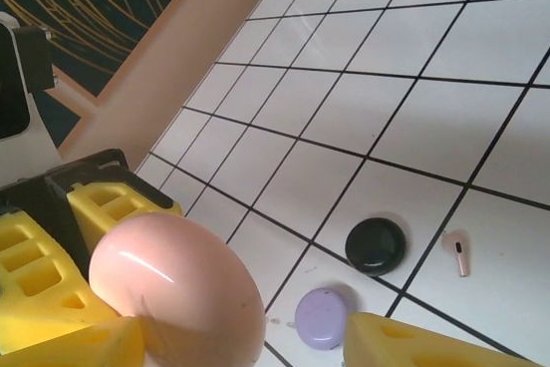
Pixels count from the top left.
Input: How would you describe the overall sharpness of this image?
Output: Slightly soft and grainy.
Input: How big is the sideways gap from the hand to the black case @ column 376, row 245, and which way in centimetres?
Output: right: 11.0
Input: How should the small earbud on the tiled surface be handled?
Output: It should be grasped gently by its stem to avoid damaging it.
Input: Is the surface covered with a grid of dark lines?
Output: Yes, the white surface is marked with a grid of dark lines.
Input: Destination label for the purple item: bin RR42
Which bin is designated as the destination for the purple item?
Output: The designated destination is bin RR42.
